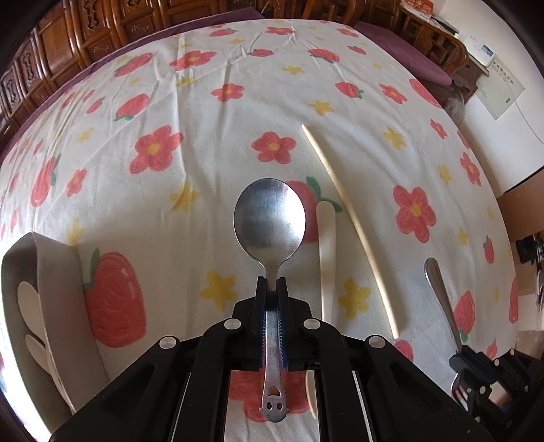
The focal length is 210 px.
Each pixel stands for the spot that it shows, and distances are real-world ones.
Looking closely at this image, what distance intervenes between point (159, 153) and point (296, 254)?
0.15m

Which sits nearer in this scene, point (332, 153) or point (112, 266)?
point (112, 266)

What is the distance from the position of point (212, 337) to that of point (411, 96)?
367 mm

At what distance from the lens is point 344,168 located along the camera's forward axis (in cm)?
16.2

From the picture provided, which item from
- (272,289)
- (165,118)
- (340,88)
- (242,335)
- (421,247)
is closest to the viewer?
(242,335)

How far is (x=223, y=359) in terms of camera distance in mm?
61

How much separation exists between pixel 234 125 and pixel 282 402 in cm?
22.3

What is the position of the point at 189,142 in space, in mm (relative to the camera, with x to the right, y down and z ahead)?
(-72, -78, 163)

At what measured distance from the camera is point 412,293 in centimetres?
13.6

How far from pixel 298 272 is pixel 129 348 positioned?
0.469ft

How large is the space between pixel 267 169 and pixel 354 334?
139 mm

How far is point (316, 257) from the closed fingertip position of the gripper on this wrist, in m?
0.04

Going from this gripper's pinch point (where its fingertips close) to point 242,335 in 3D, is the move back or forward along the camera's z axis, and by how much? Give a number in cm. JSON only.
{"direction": "back", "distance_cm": 5.3}

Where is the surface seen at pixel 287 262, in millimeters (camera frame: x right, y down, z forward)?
(10, 21, 139)

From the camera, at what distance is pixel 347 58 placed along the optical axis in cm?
22.8

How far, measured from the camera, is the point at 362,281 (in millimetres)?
137

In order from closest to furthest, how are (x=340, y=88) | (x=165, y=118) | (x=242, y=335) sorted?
1. (x=242, y=335)
2. (x=165, y=118)
3. (x=340, y=88)

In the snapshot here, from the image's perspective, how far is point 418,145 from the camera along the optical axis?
7.13 inches

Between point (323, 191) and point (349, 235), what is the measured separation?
0.04 metres

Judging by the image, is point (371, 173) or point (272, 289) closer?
point (272, 289)

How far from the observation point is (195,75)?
0.20m

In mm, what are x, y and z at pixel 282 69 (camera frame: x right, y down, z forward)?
(13, -201, 202)

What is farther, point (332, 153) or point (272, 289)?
point (332, 153)

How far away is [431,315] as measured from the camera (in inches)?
5.14

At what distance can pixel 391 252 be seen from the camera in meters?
0.14

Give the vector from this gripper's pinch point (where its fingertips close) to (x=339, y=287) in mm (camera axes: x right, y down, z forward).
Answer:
(47, 4, 5)

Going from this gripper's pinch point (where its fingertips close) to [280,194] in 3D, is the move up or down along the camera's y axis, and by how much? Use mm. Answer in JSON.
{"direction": "up", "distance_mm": 57}
